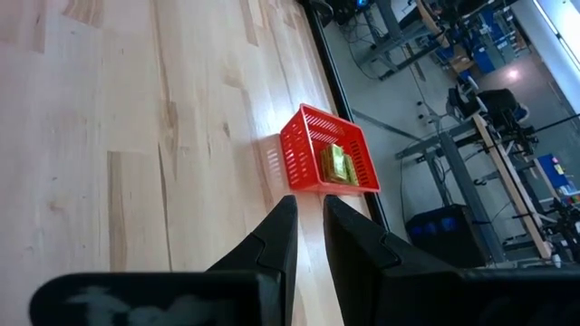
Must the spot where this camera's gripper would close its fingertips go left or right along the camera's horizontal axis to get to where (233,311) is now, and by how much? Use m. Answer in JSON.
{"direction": "left", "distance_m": 0.017}

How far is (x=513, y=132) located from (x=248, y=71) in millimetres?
3249

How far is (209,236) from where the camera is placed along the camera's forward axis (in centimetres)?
28.0

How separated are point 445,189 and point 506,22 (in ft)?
7.687

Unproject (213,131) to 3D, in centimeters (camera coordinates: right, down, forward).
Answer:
(-8.4, -3.5, 33.5)

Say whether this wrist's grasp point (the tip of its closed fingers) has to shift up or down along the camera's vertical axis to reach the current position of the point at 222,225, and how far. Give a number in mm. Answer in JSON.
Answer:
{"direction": "down", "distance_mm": 44}

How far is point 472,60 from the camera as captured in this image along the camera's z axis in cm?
377.2

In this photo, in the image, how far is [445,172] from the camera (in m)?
3.112

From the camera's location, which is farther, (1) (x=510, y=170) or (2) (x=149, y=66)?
(1) (x=510, y=170)

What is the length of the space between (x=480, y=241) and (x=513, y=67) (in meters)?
2.623

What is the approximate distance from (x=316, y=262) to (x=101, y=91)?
298 millimetres

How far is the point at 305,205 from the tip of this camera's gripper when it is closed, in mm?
293

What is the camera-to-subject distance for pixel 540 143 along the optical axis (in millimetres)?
3414

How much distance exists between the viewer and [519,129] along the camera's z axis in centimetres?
277.9

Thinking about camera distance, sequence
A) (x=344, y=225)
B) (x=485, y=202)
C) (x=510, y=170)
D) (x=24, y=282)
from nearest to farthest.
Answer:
(x=344, y=225)
(x=24, y=282)
(x=510, y=170)
(x=485, y=202)

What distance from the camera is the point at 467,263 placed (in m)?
2.211

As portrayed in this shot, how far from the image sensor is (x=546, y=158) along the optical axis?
3.305 meters

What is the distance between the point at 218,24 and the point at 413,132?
3.832 metres

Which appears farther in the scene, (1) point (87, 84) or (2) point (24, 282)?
(1) point (87, 84)

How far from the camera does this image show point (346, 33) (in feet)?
11.495

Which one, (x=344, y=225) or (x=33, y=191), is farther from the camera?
(x=33, y=191)

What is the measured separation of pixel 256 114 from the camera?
399 millimetres

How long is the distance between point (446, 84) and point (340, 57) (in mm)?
1907

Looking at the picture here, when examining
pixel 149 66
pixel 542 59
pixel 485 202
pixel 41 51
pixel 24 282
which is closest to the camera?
pixel 24 282

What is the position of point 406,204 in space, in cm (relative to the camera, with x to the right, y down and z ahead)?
(114.5, 40.5, 285.2)

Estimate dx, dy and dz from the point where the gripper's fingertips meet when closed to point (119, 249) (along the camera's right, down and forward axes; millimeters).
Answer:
(-138, 48, 113)

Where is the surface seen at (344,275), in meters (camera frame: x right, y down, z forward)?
(0.016, 0.031, 0.081)
